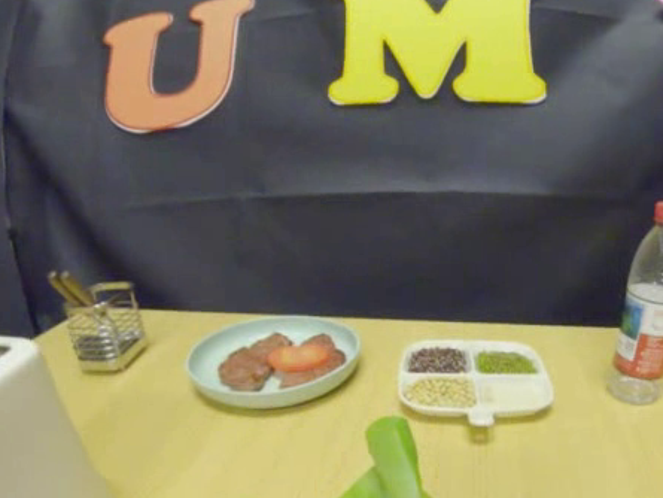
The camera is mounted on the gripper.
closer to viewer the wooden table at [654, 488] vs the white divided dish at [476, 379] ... The wooden table.
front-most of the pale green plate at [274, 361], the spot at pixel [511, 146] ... The pale green plate at [274, 361].
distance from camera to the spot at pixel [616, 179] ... 0.69 meters.
